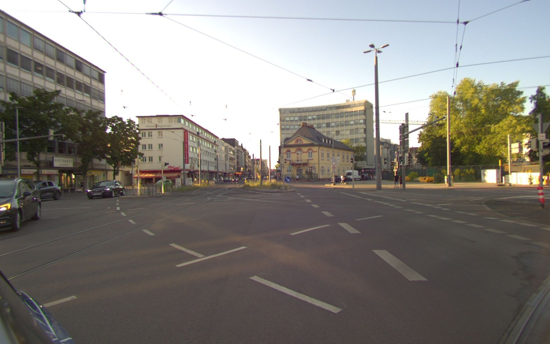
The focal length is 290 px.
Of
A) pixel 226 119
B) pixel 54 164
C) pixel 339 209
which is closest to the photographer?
pixel 339 209

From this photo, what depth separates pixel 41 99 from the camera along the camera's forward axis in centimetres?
2884

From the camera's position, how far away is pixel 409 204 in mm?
13302

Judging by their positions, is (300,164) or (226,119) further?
(300,164)

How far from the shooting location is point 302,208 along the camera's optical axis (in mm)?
12744

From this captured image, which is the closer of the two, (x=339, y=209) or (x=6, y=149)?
(x=339, y=209)

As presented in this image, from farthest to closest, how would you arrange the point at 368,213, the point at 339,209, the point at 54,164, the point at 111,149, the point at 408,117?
the point at 111,149 > the point at 54,164 > the point at 408,117 > the point at 339,209 > the point at 368,213

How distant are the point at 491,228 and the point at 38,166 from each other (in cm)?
3804

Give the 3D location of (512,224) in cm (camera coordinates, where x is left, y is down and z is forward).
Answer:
(-617, 133, 759)

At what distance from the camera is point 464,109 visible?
219 feet

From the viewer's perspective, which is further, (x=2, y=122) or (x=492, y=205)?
(x=2, y=122)

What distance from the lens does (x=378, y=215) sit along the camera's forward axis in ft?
32.9

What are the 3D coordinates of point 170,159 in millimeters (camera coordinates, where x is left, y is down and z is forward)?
(24145, -2712, 66269)

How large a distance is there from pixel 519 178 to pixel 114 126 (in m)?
55.8

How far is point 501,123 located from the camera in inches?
2082

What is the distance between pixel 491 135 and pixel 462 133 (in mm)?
5649

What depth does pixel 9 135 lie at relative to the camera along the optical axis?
2875cm

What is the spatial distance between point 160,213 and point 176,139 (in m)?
57.7

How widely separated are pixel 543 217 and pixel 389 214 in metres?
4.46

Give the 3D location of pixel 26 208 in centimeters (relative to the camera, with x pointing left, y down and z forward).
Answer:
(848, 122, 967)

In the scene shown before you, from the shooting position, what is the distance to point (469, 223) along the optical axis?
7908 millimetres

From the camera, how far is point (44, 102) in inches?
1148

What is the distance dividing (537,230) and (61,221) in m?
14.5
